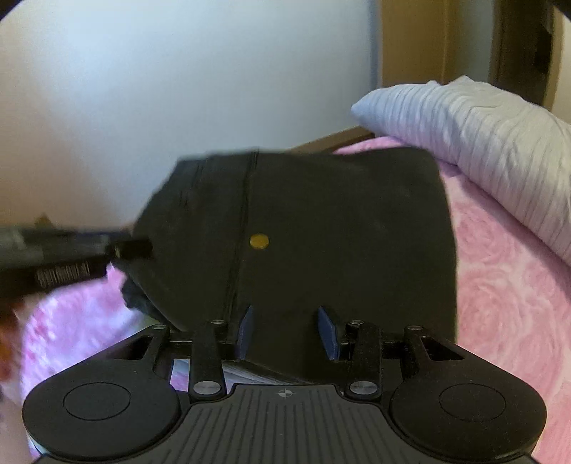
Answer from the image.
- nearer item, the surface at 130,344 vs the surface at 357,57: surface at 130,344
- depth reading for the surface at 493,346 (inches): 8.9
- less depth (the surface at 435,41 vs the surface at 148,169): surface at 148,169
- camera range to the surface at 259,31 (inches): 36.0
- d(the surface at 357,57, the surface at 482,323) (inches): 62.9
- depth reading for the surface at 482,323 (inches): 9.7
